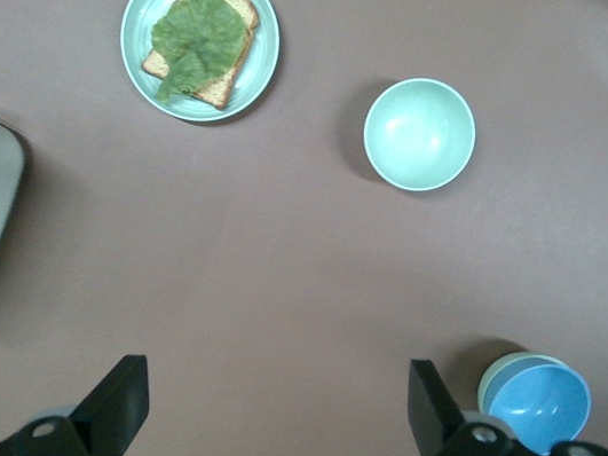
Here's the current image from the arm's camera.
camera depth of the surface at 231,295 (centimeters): 61.4
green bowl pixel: 494,377
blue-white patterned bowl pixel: no blue-white patterned bowl in this image
